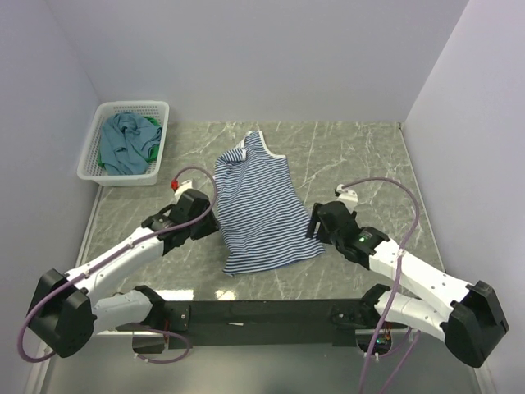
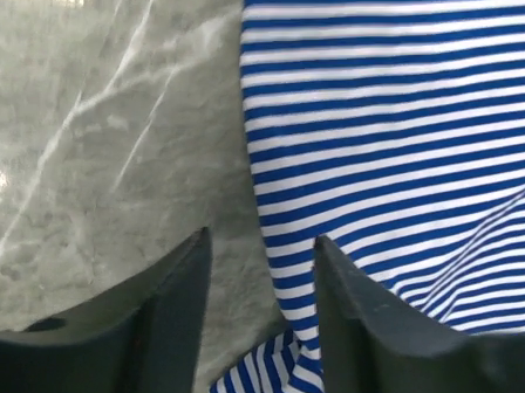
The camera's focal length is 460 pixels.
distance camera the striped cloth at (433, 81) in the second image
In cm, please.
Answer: 23.7
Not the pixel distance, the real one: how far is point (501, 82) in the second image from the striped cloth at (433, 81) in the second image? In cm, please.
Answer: 4.5
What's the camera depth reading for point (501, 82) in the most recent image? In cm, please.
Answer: 24.9
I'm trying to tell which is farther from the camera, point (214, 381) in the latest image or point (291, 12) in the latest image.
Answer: point (214, 381) in the latest image
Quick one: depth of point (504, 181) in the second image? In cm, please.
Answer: 26.6
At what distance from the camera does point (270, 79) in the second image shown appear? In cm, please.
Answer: 21.2
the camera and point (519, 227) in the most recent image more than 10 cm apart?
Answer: Yep.
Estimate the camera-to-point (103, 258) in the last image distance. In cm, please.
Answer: 21.2
